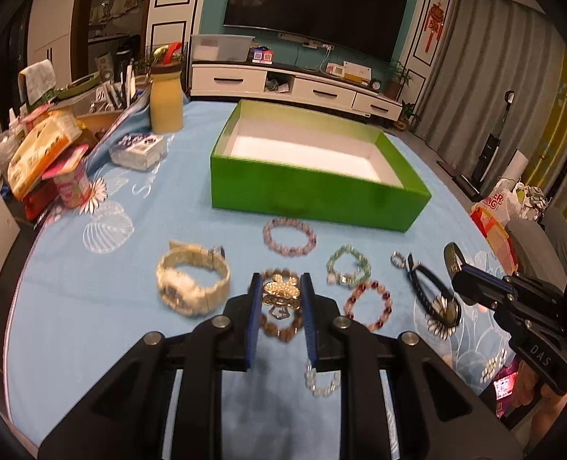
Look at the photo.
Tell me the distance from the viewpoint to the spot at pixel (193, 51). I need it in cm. 121.3
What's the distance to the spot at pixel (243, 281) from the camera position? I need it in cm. 20.6
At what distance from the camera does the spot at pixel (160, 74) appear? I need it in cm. 27.9
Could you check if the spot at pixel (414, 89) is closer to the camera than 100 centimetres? no
